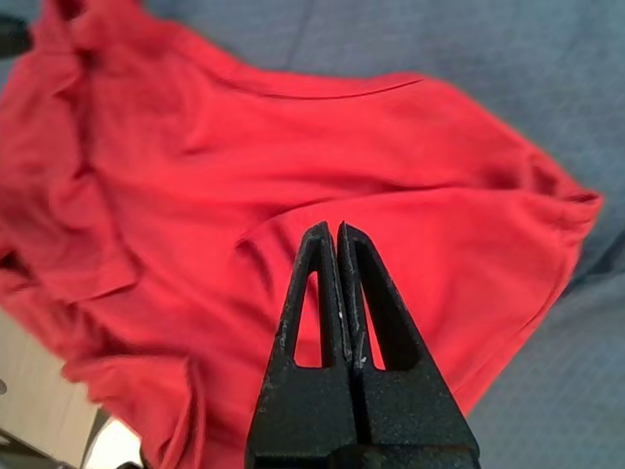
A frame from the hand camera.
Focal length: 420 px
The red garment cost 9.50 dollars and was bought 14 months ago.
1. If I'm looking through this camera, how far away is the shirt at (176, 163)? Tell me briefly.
24.7 centimetres.
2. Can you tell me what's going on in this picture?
A black two-fingered gripper is held over a crumpled red garment lying on a dark grey-blue fabric surface.
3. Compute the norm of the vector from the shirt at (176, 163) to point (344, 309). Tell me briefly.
I get 18.5 centimetres.
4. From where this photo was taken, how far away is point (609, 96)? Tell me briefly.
It's 19.0 centimetres away.
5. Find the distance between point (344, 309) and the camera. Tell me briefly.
About 9.5 centimetres.
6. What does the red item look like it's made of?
It seems to be made of soft fabric.
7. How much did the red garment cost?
9.50 dollars
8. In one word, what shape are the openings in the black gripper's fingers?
Triangular
